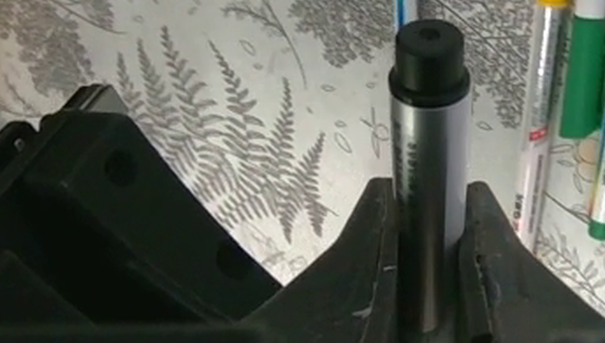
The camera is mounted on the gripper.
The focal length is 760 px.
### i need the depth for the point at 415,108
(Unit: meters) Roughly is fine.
Roughly 0.10 meters

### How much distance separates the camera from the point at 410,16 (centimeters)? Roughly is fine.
Roughly 27 centimeters

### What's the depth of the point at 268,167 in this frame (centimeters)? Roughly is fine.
Roughly 35 centimeters

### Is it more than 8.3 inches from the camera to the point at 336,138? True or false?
True

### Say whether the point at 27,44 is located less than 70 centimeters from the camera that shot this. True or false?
True

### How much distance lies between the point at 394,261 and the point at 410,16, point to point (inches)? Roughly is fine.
Roughly 7 inches

